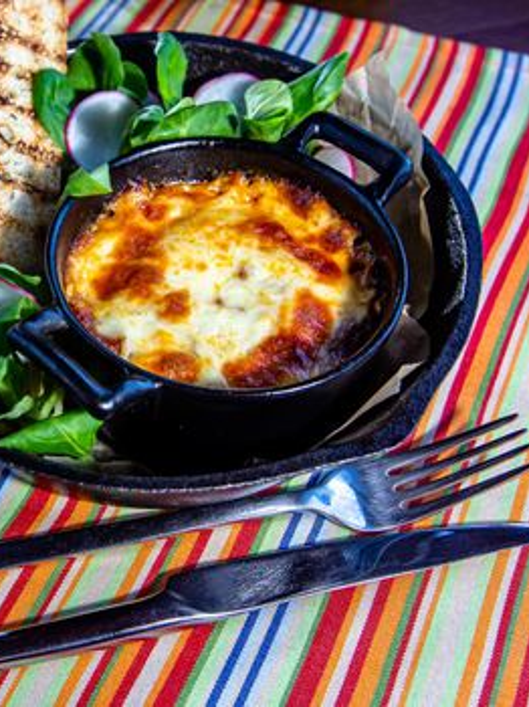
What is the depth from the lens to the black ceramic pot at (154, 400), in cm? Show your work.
Opposite edges: (14, 327), (401, 324)
Real size parallel to the image plane: about 10.5 cm
Apparent size = sqrt((401 - 14)^2 + (327 - 324)^2) = 387 px
Focal length: about 1530 px
Depth = focal length * real size / apparent size = 1530 * 10.5 / 387 = 41.5 cm
